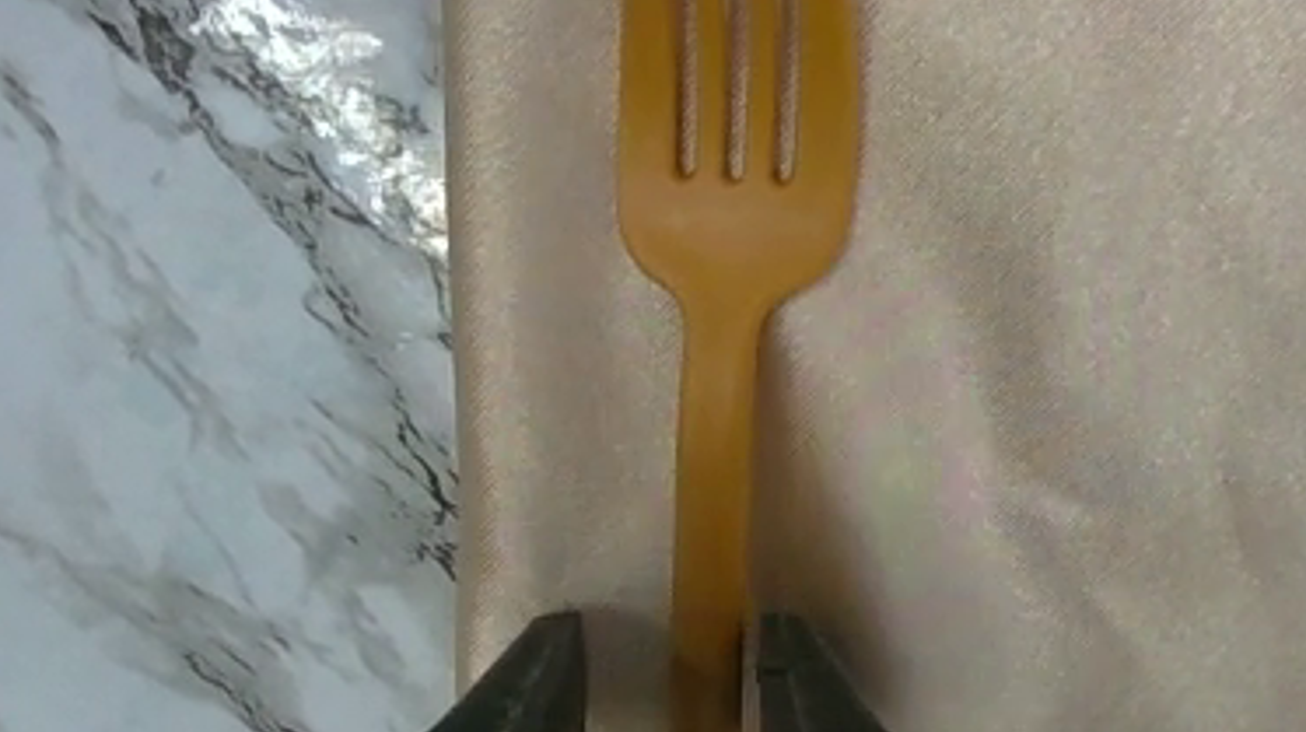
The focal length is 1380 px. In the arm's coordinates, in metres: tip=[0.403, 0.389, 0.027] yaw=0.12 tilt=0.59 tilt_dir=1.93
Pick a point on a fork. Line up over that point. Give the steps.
Fork: pixel (744, 232)
Spot straight below the gripper: (671, 647)
Error right in the picture ~ 0.008 m
Error up in the picture ~ 0.045 m
Picture right, in the arm's axes = (cos(yaw), sin(yaw)) = (cos(0.12), sin(0.12)) = (0.993, 0.120)
Picture up, in the arm's axes = (-sin(yaw), cos(yaw)) = (-0.120, 0.993)
Move = error right * picture right + error up * picture up = 0.008 * (0.993, 0.120) + 0.045 * (-0.120, 0.993) = (0.003, 0.046) m
Target = tip + move = (0.403, 0.389) + (0.003, 0.046) = (0.406, 0.435) m
Length of the move = sqrt(0.003**2 + 0.046**2) = 0.046 m
Already lined up (within 0.02 m)? 0.046 >= 0.02, so no
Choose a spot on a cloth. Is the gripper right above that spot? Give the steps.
Cloth: pixel (1304, 404)
Spot straight below the gripper: (671, 647)
Error right in the picture ~ 0.064 m
Error up in the picture ~ 0.029 m
Picture right, in the arm's axes = (cos(yaw), sin(yaw)) = (cos(0.12), sin(0.12)) = (0.993, 0.120)
Picture up, in the arm's axes = (-sin(yaw), cos(yaw)) = (-0.120, 0.993)
Move = error right * picture right + error up * picture up = 0.064 * (0.993, 0.120) + 0.029 * (-0.120, 0.993) = (0.060, 0.036) m
Target = tip + move = (0.403, 0.389) + (0.060, 0.036) = (0.463, 0.425) m
Length of the move = sqrt(0.060**2 + 0.036**2) = 0.070 m
Lined up (within 0.02 m)? 0.070 >= 0.02, so no
